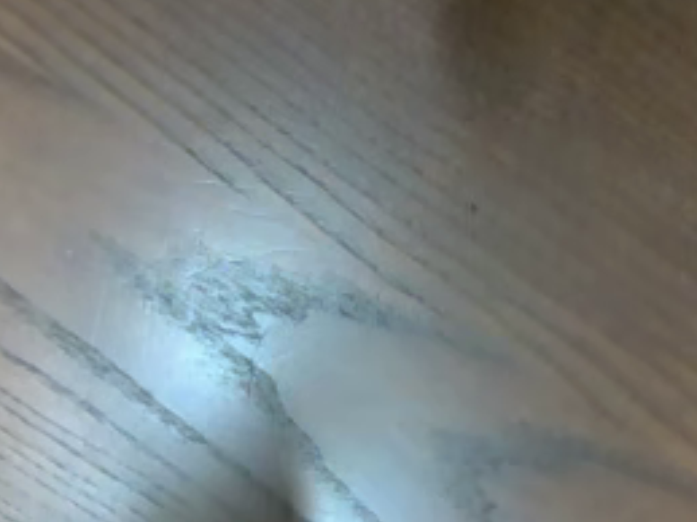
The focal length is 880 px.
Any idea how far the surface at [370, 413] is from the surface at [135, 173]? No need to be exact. The real-world distance between the surface at [370, 413] and the surface at [135, 173] is approximately 4 inches.
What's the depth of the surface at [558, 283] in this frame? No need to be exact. Seen from the camera, the surface at [558, 283] lies at a depth of 10 inches.
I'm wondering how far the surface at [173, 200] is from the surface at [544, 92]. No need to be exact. The distance of the surface at [544, 92] from the surface at [173, 200] is about 4 inches.
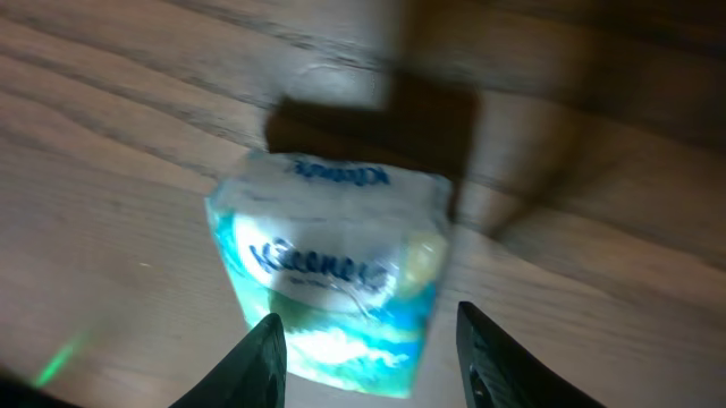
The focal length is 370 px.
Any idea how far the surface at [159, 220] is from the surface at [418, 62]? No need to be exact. The real-world distance between the surface at [159, 220] and the surface at [418, 62] is approximately 4 inches.
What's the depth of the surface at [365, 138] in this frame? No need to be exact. Seen from the camera, the surface at [365, 138] lies at a depth of 4 inches.
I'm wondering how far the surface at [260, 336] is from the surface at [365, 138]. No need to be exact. The distance of the surface at [365, 138] from the surface at [260, 336] is about 2 inches.
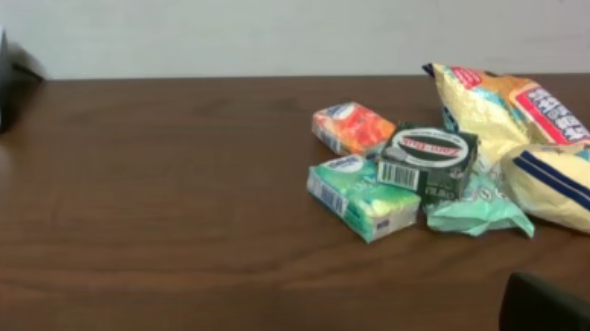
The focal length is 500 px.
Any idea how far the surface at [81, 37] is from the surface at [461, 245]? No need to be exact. The real-world distance between the surface at [81, 37] and the surface at [461, 245] is approximately 18 inches.
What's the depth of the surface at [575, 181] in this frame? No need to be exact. Seen from the camera, the surface at [575, 181] lies at a depth of 14 inches.
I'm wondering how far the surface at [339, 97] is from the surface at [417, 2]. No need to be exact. The distance of the surface at [417, 2] from the surface at [339, 97] is about 6 inches.
